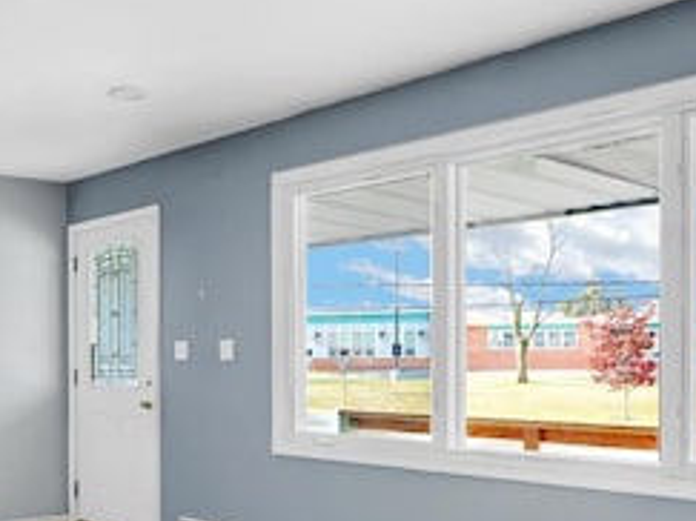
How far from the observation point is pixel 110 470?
5.74 meters

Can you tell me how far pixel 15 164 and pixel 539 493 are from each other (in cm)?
380

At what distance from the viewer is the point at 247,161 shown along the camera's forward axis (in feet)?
16.8

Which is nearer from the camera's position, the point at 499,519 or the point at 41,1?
the point at 41,1

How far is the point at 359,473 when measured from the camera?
173 inches

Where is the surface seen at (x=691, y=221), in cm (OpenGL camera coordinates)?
(121, 12, -359)

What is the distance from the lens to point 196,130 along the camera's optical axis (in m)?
5.06

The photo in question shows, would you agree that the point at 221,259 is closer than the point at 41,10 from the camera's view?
No

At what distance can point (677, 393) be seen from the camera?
3516 millimetres

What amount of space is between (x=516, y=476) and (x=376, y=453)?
0.73m

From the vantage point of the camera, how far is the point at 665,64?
365cm

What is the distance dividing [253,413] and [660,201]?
232 cm

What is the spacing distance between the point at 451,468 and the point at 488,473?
18 centimetres

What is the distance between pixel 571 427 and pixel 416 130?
151 centimetres

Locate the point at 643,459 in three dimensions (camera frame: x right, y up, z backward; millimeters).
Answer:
(1100, -779, -3622)

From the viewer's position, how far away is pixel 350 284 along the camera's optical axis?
465cm

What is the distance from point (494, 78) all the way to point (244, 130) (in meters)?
1.56

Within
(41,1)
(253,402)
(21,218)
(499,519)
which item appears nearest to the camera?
(41,1)

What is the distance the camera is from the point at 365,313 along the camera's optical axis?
4.59m

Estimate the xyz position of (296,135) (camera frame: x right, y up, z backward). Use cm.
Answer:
(-30, 65, -487)

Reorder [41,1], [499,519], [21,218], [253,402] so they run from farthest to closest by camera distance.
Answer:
1. [21,218]
2. [253,402]
3. [499,519]
4. [41,1]

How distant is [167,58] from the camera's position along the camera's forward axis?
3.84 m
